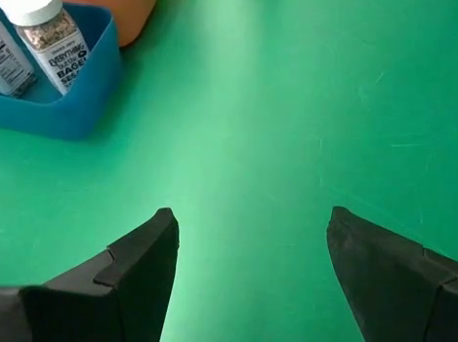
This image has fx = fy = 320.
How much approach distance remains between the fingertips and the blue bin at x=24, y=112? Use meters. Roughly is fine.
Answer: approximately 0.17 m
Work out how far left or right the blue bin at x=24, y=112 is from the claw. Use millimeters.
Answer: left 182 mm
